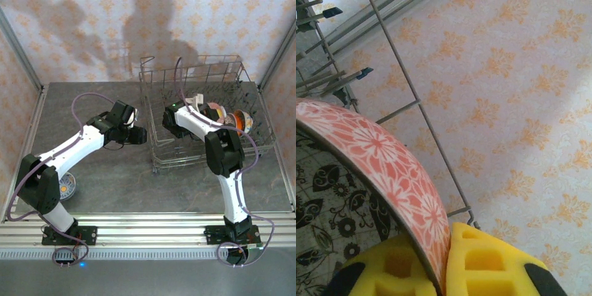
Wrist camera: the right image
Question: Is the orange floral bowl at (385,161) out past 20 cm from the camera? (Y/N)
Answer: N

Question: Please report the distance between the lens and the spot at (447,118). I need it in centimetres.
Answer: 45.9 cm

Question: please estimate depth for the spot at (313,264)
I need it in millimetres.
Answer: 117 mm

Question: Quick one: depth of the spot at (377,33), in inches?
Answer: 19.1 in

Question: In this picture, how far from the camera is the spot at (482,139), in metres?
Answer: 0.443 m

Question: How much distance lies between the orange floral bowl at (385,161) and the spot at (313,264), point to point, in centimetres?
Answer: 8.8 cm

